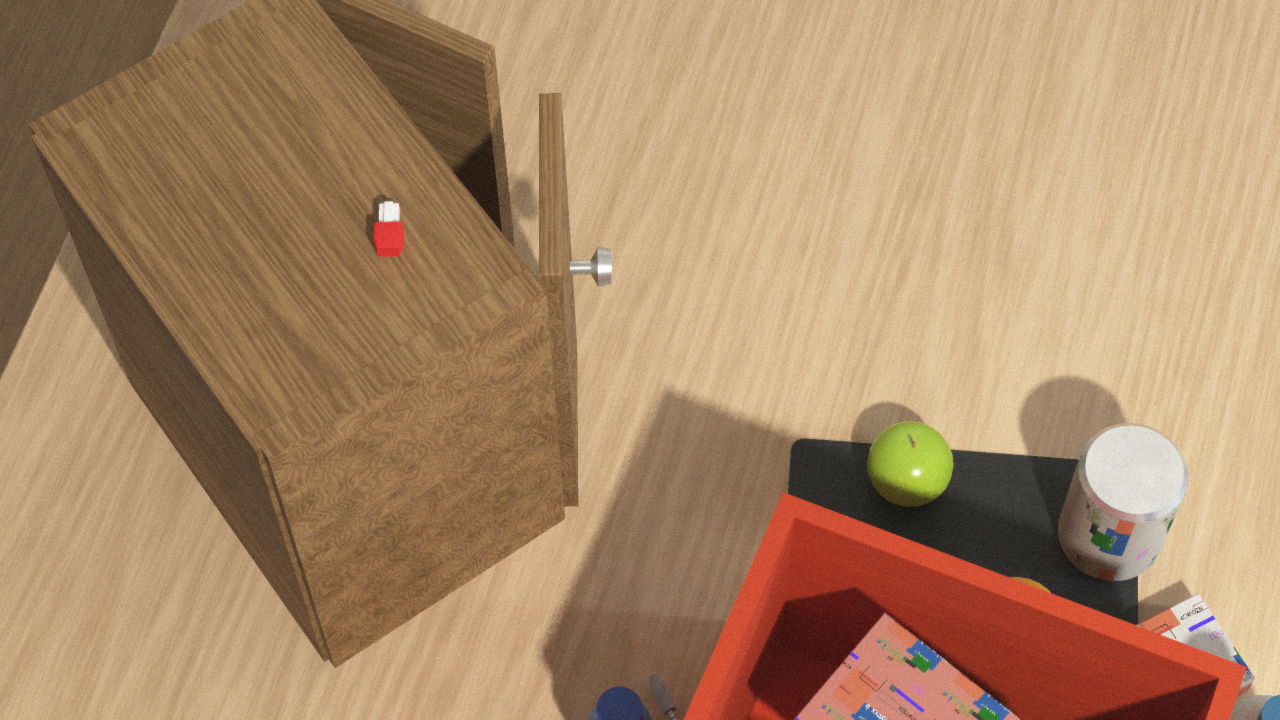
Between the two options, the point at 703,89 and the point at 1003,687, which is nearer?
the point at 1003,687

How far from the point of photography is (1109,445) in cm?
171.9

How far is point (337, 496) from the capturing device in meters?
1.563

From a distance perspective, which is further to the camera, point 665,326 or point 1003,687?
point 665,326

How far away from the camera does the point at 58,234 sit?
2.667m

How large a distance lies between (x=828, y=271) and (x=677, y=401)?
0.520 feet

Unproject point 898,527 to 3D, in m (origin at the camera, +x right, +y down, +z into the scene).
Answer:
(0.185, 0.120, 1.812)

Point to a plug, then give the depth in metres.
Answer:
(388, 231), 1.523 metres

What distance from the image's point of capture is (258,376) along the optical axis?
149.3 cm

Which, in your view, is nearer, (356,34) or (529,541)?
(356,34)

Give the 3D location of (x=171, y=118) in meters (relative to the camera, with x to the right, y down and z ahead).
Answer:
(-0.292, -0.150, 1.579)

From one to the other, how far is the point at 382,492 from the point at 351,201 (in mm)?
187

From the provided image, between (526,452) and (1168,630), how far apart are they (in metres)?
0.460

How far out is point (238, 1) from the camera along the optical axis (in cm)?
203.4

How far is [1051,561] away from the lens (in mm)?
1799

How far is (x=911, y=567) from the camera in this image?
1.569m

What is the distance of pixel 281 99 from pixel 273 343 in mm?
173

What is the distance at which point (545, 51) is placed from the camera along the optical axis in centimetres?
200.9
